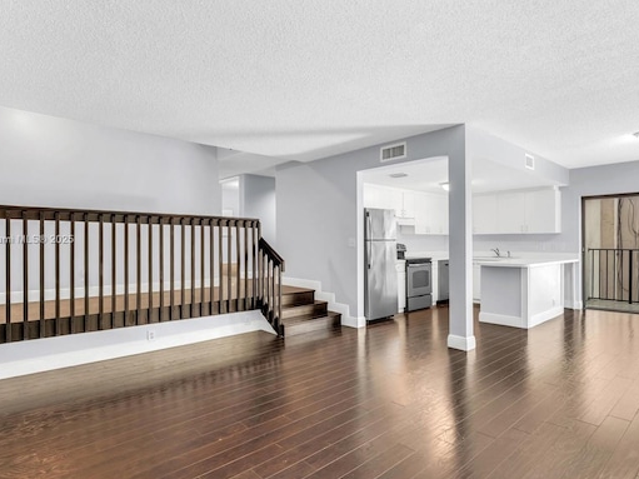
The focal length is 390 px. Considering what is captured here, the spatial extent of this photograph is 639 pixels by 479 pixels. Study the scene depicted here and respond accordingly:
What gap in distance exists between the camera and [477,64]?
2.90m

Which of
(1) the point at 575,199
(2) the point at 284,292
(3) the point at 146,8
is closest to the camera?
(3) the point at 146,8

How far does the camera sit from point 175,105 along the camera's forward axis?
146 inches

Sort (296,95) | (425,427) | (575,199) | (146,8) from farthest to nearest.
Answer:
(575,199)
(296,95)
(425,427)
(146,8)

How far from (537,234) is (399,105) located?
5333 millimetres

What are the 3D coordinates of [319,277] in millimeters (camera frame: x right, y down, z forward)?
(-3, 607, 6277)

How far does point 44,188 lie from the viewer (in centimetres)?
450

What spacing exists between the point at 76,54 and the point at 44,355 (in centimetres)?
303

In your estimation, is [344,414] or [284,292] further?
[284,292]

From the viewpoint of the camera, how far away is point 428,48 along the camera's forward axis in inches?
104

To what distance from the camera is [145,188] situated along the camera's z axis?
531 cm

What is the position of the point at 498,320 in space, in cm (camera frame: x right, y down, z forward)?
(267, 121, 582)

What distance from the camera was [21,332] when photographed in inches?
130

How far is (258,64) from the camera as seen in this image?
9.38ft

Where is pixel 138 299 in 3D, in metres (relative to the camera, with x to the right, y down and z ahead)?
(-1.87, 0.62, 3.95)

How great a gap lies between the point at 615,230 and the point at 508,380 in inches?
276

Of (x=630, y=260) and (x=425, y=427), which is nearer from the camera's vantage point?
(x=425, y=427)

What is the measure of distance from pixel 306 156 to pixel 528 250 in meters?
4.88

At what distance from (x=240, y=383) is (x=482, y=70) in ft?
11.0

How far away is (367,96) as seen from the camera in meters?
3.52

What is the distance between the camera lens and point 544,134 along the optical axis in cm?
483

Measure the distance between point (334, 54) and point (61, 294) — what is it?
167 inches

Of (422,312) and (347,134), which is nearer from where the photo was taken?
(347,134)
